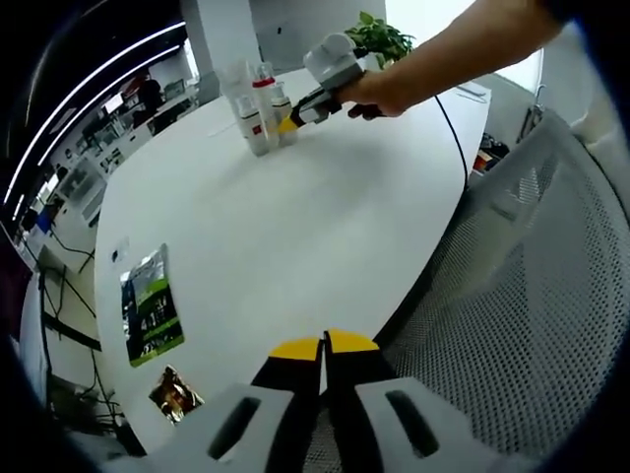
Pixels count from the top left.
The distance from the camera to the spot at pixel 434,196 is 9.9 in.
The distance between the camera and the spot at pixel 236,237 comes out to 9.6 in.
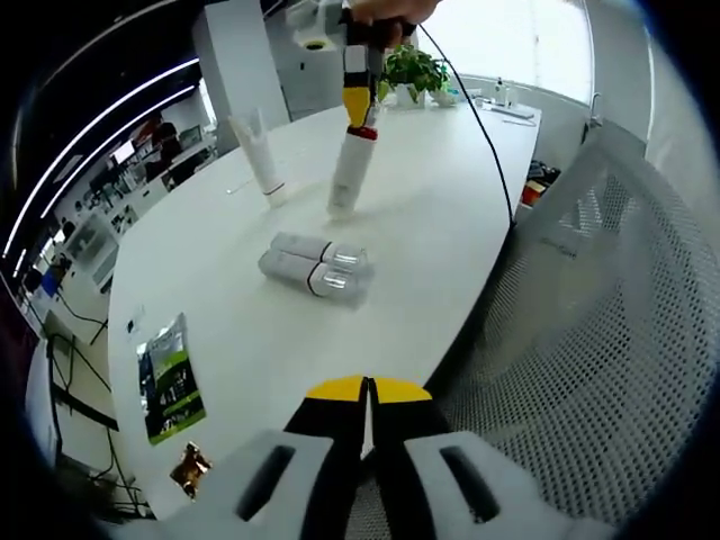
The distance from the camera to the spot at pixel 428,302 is 8.7 in.
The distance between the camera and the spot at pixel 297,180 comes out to 18.1 in.
